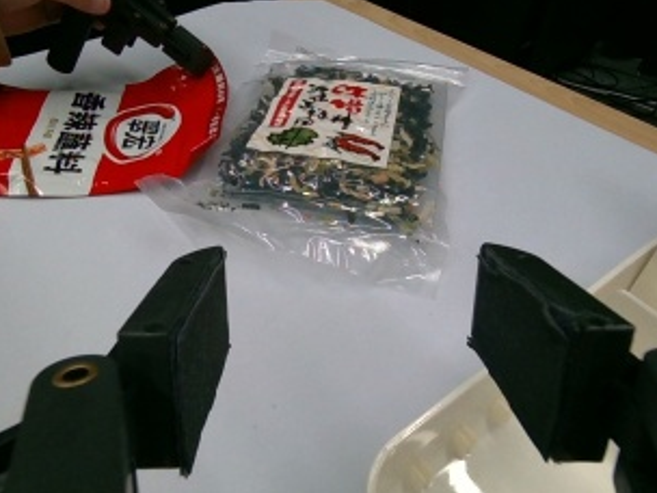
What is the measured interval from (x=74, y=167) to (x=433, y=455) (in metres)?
0.317

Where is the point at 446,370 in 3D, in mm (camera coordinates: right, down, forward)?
(60, 64, 242)

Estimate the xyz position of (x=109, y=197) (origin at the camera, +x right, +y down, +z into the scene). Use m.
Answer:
(-0.157, -0.035, 0.331)

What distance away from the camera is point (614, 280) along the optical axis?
8.61 inches

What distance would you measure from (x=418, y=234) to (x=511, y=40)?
1.458 metres

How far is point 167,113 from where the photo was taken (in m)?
0.394

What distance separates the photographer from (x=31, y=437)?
0.052 metres

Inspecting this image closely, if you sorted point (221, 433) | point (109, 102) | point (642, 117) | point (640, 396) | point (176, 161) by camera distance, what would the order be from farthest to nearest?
1. point (642, 117)
2. point (109, 102)
3. point (176, 161)
4. point (221, 433)
5. point (640, 396)

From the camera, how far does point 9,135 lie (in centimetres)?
35.7

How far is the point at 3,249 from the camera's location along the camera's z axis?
29.6cm

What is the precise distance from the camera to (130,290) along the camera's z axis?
0.274 m

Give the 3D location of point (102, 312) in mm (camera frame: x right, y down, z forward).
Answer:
(-129, 38, 263)

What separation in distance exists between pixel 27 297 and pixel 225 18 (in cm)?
41.7

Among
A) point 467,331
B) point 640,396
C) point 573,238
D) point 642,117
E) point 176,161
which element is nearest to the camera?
point 640,396

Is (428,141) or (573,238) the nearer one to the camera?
(573,238)

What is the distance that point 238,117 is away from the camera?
1.232 ft

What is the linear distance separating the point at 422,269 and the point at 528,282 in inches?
8.17

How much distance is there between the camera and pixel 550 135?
0.388 meters

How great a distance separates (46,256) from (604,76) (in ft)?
6.957

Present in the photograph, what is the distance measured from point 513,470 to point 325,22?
0.501 meters

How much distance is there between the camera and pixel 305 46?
467 mm

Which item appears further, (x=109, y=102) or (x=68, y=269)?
(x=109, y=102)

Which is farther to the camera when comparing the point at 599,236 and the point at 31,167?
the point at 31,167
